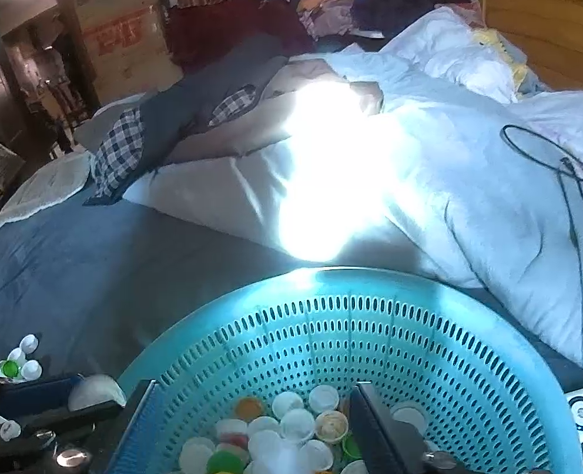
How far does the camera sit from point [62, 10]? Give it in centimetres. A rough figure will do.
140 cm.
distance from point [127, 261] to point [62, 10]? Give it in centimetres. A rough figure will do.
181 cm.
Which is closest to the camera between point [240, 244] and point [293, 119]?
Point [240, 244].
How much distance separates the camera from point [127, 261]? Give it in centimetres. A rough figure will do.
59 cm.
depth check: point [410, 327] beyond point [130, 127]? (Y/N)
N.
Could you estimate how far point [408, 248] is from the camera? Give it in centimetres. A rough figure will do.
45 cm.
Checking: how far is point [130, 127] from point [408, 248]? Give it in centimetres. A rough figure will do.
68 cm.
